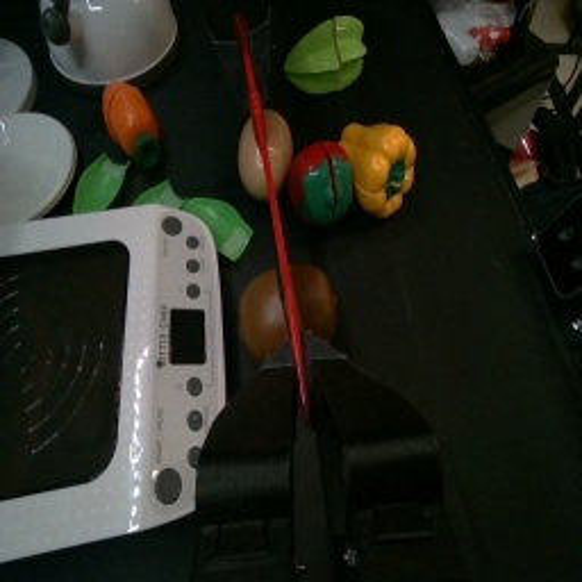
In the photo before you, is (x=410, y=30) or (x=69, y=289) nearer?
(x=69, y=289)

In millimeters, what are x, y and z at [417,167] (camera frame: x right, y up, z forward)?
(104, 79, 296)

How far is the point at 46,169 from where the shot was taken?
0.27m

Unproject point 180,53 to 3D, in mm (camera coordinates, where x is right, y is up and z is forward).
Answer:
(-110, 177, 348)

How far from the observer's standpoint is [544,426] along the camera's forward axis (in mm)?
214

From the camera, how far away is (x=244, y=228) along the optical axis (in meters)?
0.26

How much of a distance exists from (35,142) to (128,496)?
24.1 cm

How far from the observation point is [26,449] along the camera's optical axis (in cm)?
17.4

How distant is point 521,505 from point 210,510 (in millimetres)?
201

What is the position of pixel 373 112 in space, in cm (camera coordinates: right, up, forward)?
(7.4, 12.3, 32.1)

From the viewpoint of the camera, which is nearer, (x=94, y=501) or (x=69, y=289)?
(x=94, y=501)

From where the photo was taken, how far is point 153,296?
0.20 metres

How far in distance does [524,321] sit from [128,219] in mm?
268

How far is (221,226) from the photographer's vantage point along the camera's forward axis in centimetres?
26.1

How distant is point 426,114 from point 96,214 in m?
0.28

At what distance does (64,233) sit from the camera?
224mm

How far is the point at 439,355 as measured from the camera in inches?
9.11

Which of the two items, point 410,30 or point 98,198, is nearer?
point 98,198

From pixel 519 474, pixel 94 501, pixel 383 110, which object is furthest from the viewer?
pixel 383 110

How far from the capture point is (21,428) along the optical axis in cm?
17.8

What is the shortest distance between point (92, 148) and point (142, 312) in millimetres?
161

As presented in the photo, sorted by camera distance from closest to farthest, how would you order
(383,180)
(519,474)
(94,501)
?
1. (94,501)
2. (519,474)
3. (383,180)

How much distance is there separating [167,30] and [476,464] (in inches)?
14.41
